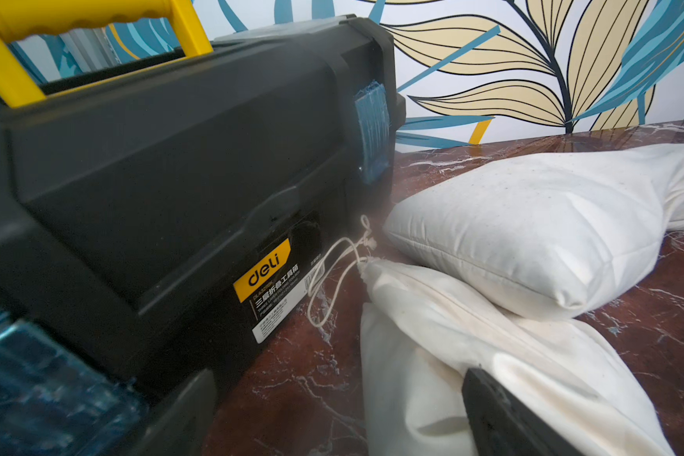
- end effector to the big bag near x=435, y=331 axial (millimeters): 25
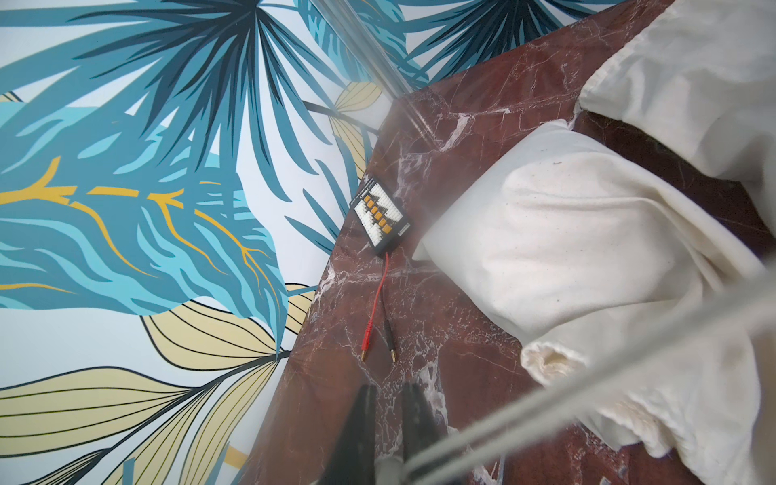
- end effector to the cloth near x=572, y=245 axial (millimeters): 109
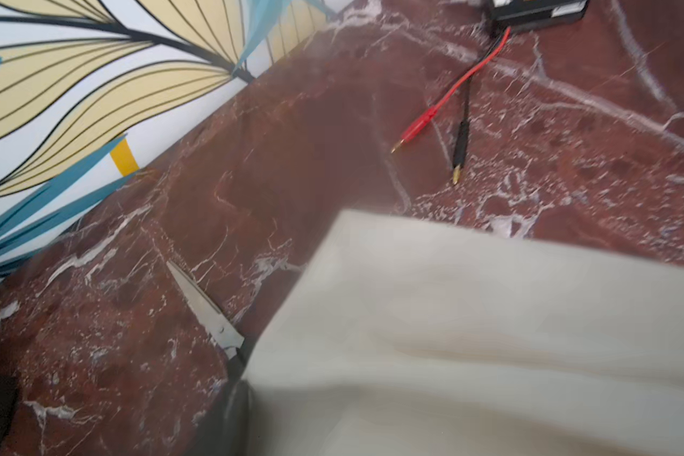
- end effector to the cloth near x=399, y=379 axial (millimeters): 81
